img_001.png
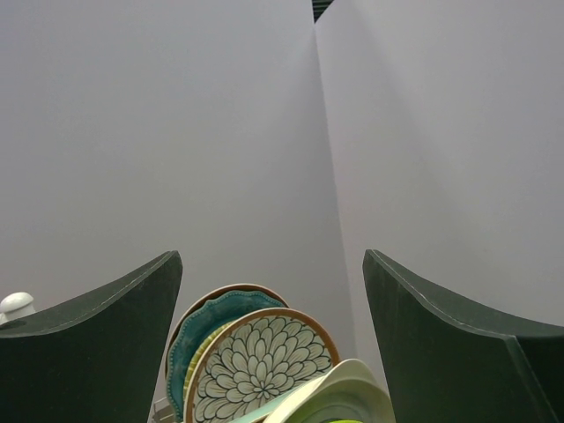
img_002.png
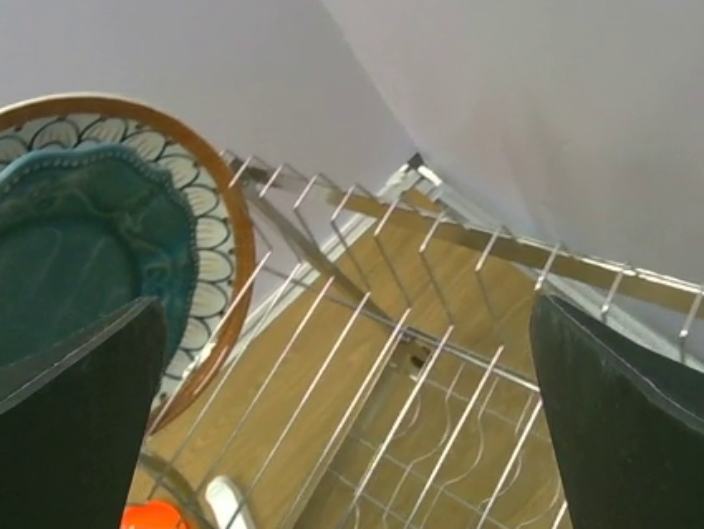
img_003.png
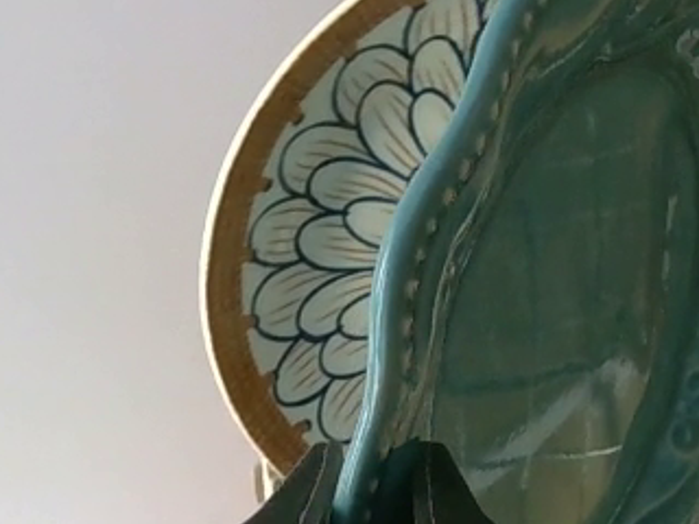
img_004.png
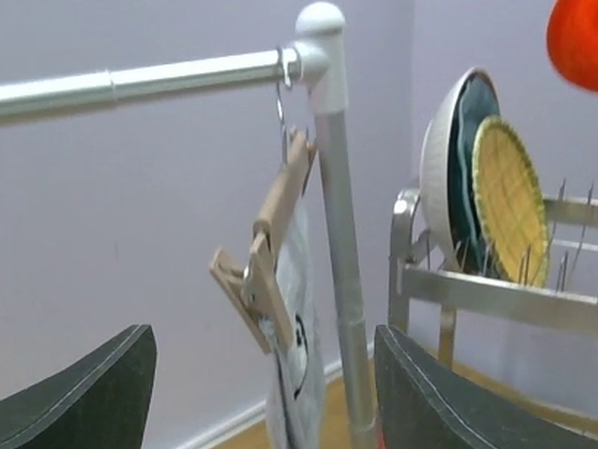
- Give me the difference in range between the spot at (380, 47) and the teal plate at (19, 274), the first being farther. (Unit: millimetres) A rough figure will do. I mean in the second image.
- The spot at (380, 47) sits 419 mm further back.
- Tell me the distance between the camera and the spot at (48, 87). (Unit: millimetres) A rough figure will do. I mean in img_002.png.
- That's 600 mm.
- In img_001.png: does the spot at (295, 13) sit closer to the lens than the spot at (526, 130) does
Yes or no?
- no
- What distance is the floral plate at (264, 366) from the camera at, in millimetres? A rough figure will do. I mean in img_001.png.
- That's 429 mm.
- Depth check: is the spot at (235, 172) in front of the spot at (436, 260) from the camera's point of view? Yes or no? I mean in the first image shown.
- no
